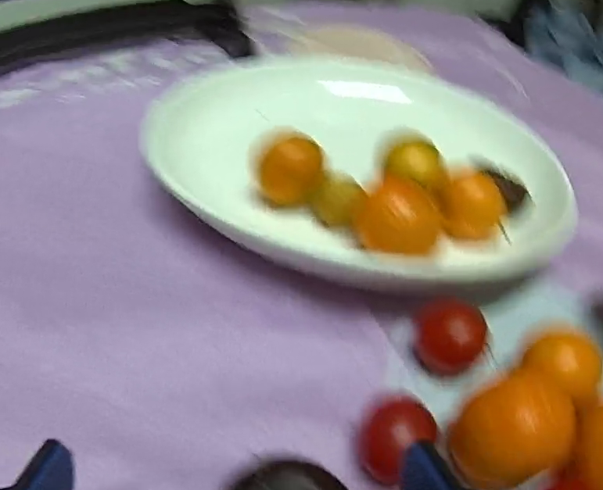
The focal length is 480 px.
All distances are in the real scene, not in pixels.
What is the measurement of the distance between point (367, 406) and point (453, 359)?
0.038 meters

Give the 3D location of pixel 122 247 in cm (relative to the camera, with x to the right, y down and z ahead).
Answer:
(-8.7, 0.0, 22.5)

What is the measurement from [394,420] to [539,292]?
13.7cm

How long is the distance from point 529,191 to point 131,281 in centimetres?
24.5

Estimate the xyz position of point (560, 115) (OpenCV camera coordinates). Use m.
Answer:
(0.274, -0.143, 0.442)

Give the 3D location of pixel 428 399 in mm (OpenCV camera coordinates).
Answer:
(51, 59, 178)

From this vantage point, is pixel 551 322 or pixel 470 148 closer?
pixel 551 322

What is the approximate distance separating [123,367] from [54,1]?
103.0cm

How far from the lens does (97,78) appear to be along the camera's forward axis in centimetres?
39.4

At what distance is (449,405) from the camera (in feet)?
0.578

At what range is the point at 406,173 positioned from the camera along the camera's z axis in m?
0.242

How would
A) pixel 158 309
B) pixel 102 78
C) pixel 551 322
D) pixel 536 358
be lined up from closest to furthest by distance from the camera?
1. pixel 536 358
2. pixel 158 309
3. pixel 551 322
4. pixel 102 78

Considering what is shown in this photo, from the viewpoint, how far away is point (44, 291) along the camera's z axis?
19.6 cm

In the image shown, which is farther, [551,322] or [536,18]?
[536,18]

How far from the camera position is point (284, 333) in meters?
0.195

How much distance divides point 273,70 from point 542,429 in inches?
12.25

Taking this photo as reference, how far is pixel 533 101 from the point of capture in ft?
1.488

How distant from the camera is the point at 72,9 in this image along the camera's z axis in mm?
899

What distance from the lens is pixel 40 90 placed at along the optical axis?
0.380 meters

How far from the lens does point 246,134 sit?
1.043 feet

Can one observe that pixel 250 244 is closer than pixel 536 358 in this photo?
No

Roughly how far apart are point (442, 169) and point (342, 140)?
0.320ft

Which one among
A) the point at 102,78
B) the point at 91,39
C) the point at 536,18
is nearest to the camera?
the point at 102,78
